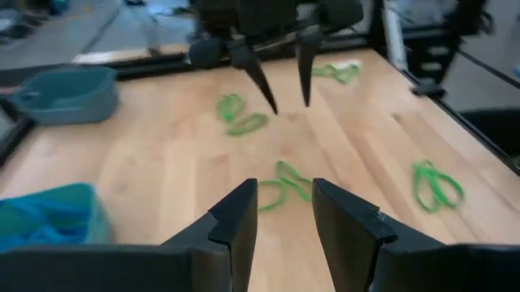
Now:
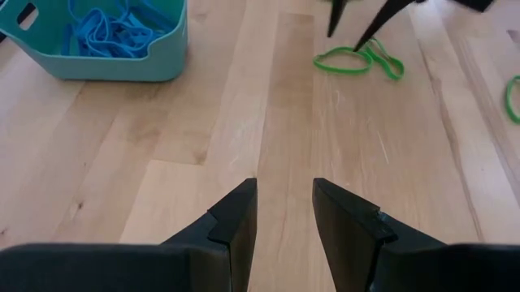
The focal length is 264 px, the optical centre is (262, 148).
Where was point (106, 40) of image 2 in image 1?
hidden
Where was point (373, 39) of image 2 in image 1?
[284, 162]
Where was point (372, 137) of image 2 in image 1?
[301, 277]
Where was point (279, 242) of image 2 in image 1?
out of view
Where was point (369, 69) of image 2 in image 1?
[285, 196]
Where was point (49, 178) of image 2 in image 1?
out of view
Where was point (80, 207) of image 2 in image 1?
out of view
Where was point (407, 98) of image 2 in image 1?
hidden
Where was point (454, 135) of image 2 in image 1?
hidden
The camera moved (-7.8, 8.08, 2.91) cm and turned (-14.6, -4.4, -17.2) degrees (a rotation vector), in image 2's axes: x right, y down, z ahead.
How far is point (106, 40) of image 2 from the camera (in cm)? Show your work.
In image 1: hidden, so can't triangulate
Estimated depth ~ 25.6 cm
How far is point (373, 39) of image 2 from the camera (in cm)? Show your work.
In image 1: (284, 162)
Lens distortion: small
Corrected for the turn = (284, 162) rotated by (14.6, 4.4, 17.2) degrees = (310, 104)
Shift in y = 104 - 39 = 65 px
Pixels from centre = 104 - 148 = -44 px
Depth = (focal length * move down - pixels from centre * move ahead) / shift = (264 * 8.08 - (-44) * 2.91) / 65 = (2133.12 - (-128.04)) / 65 = 2261.16 / 65 = 34.8 cm
